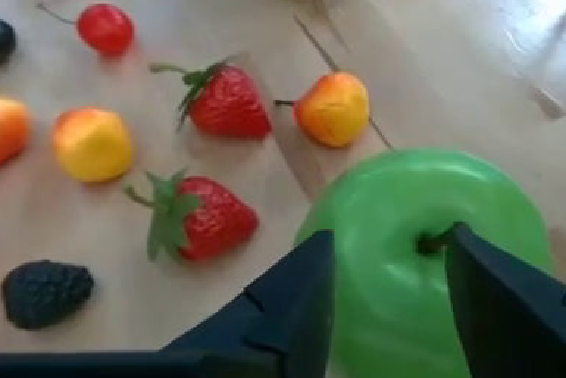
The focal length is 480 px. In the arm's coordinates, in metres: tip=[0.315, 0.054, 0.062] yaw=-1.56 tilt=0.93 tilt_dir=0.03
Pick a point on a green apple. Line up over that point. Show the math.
Green apple: at (418, 281)
Spot straight below the gripper: (399, 272)
Gap right in the picture ≈ 0.005 m
Gap up in the picture ≈ -0.003 m
Picture right, in the arm's axes = (cos(yaw), sin(yaw)) = (cos(-1.56), sin(-1.56)) = (0.011, -1.000)
Picture up, in the arm's axes = (-sin(yaw), cos(yaw)) = (1.000, 0.011)
Move = gap right * picture right + gap up * picture up = 0.005 * (0.011, -1.000) + (-0.003) * (1.000, 0.011) = (-0.003, -0.005) m
Goal = tip + move = (0.315, 0.054) + (-0.003, -0.005) = (0.312, 0.049) m
Length of the move = sqrt((-0.003)^2 + (-0.005)^2) = 0.006 m
Lined up before the move (within 0.02 m)? 0.006 < 0.02, so yes
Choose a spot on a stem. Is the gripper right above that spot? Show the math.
Stem: at (435, 243)
Spot straight below the gripper: (399, 272)
Gap right in the picture ≈ 0.010 m
Gap up in the picture ≈ 0.007 m
Picture right, in the arm's axes = (cos(yaw), sin(yaw)) = (cos(-1.56), sin(-1.56)) = (0.011, -1.000)
Picture up, in the arm's axes = (-sin(yaw), cos(yaw)) = (1.000, 0.011)
Move = gap right * picture right + gap up * picture up = 0.010 * (0.011, -1.000) + 0.007 * (1.000, 0.011) = (0.007, -0.010) m
Goal = tip + move = (0.315, 0.054) + (0.007, -0.010) = (0.322, 0.044) m
Length of the move = sqrt(0.007^2 + (-0.010)^2) = 0.012 m
Lined up (within 0.02 m)? 0.012 < 0.02, so yes
